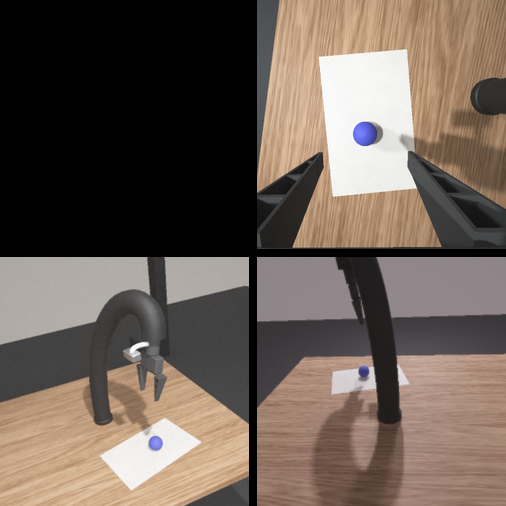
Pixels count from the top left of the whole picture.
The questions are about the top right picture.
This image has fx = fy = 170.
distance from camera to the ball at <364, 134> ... 0.368 m.
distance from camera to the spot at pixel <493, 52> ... 0.448 m.
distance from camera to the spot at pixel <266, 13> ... 1.064 m.
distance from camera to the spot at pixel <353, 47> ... 0.400 m.
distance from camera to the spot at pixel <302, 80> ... 0.392 m.
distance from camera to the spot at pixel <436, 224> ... 0.107 m.
